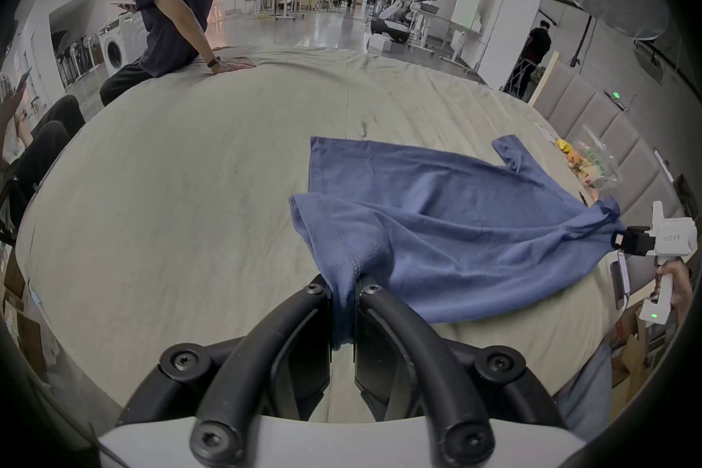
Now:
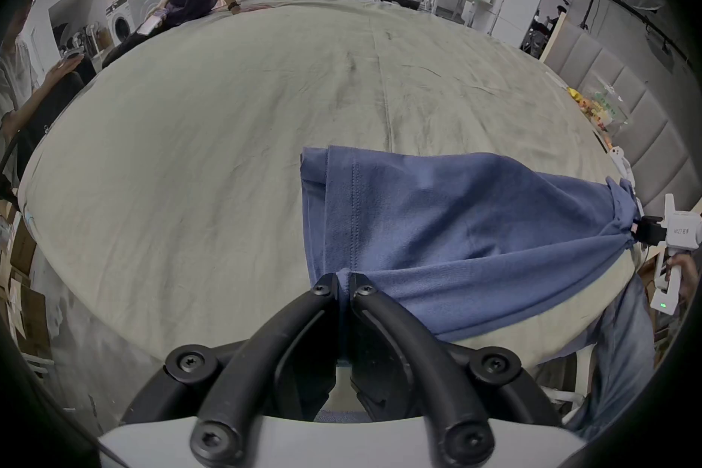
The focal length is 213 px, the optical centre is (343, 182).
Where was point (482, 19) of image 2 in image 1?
[471, 49]
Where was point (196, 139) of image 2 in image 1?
[179, 304]
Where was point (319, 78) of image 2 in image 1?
[280, 232]
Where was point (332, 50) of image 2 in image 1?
[298, 172]
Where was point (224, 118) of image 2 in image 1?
[198, 285]
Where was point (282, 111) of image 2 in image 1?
[246, 285]
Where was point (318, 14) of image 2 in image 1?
[295, 88]
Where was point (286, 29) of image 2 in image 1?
[256, 124]
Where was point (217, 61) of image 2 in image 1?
[185, 181]
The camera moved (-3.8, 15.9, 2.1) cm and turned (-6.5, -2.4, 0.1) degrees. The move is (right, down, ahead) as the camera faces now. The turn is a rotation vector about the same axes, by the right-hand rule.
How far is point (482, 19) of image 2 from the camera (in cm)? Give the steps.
Same point in image 1: (471, 49)
Lens distortion: too large to triangulate
Estimated depth ≈ 244.1 cm
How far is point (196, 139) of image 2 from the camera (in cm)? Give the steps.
Same point in image 1: (179, 304)
Lens distortion: too large to triangulate
Estimated depth ≈ 16.8 cm
